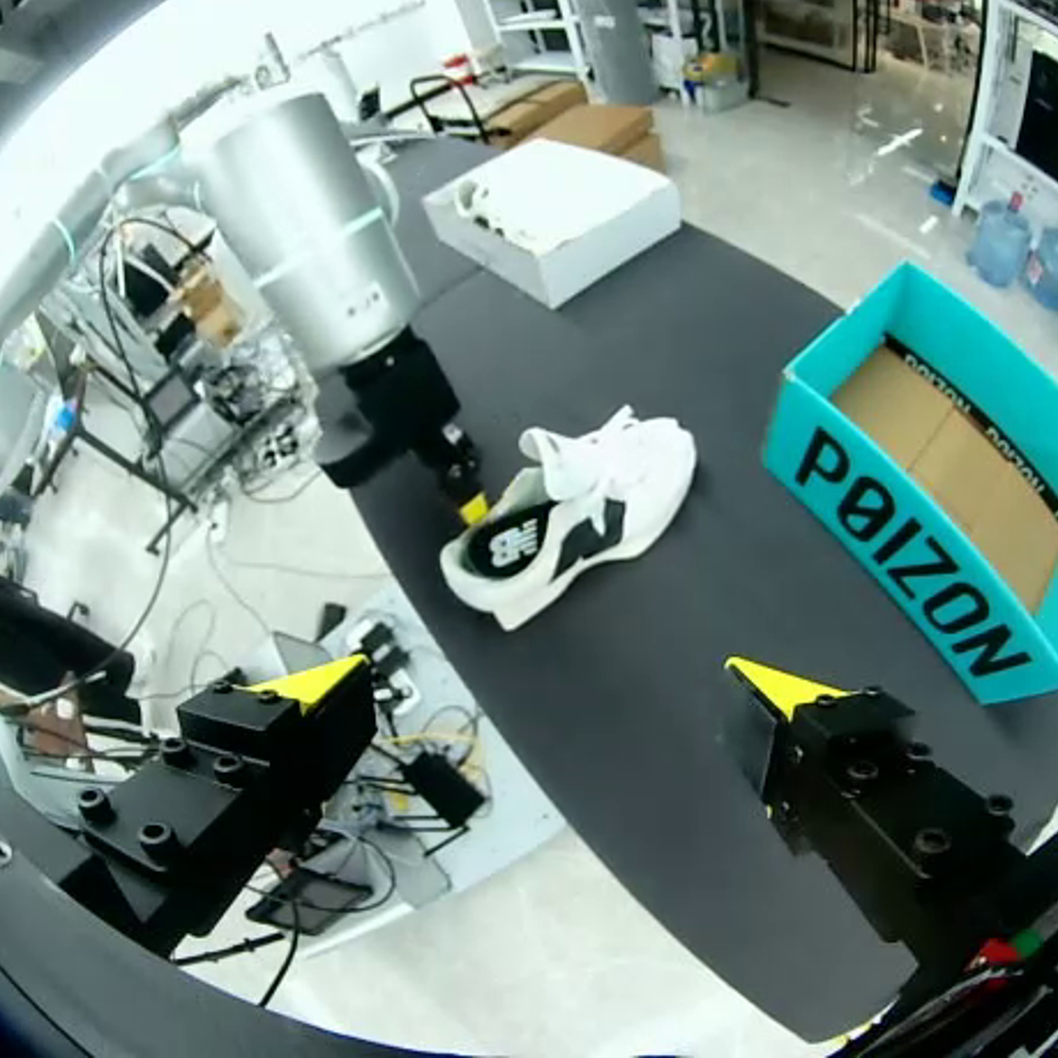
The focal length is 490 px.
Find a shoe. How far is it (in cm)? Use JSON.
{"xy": [600, 494], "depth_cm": 45.2}
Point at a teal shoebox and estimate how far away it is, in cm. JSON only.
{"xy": [927, 441], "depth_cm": 46.9}
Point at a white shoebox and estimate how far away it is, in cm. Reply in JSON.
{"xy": [570, 210], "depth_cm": 66.1}
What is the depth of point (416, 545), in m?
0.576
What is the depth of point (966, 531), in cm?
41.4
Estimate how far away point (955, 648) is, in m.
0.346
